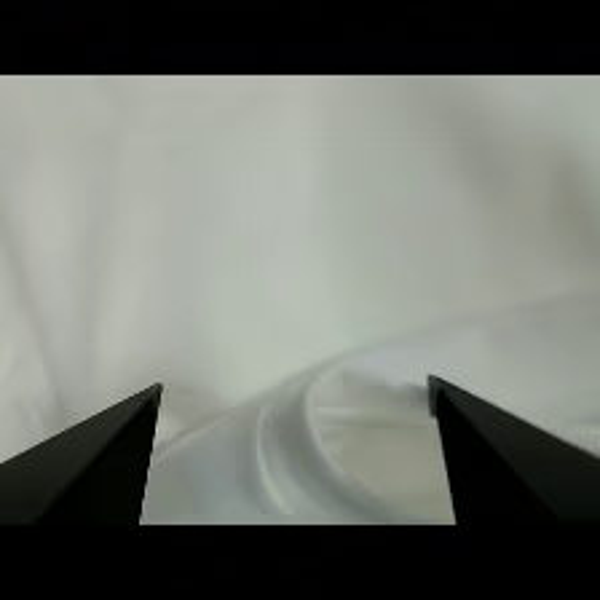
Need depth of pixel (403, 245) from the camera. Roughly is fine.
0.30 m
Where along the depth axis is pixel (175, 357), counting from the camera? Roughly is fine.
0.29 m
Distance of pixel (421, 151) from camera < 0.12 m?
No
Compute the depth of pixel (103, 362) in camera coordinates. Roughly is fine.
0.28 m
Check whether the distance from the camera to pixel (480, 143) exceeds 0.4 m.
No
